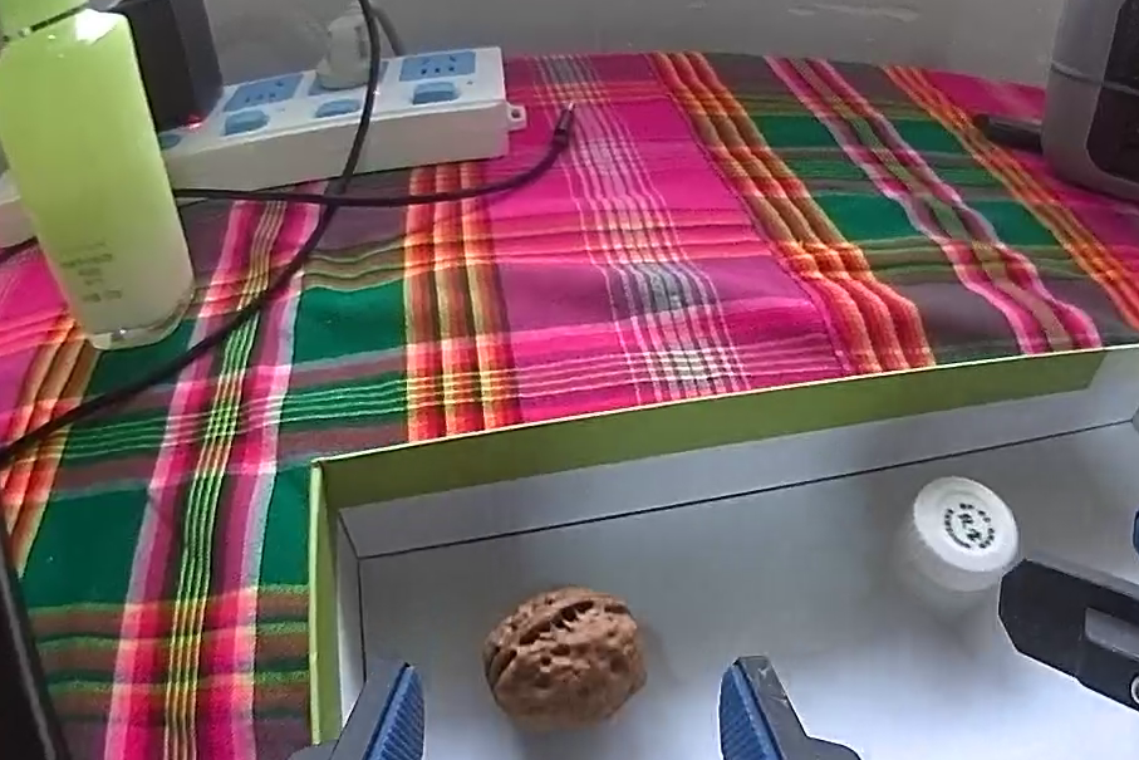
Turn this photo 90° to the right: does the bottle at (64, 94) end up below or above the white cap at (957, 542)?
above
Would pushing the bottle at (64, 94) away from the walnut send it rightward in this image?
no
If a reach ended at the walnut instead of the white cap at (957, 542), which way must the arm go to fix it, left or right?
right
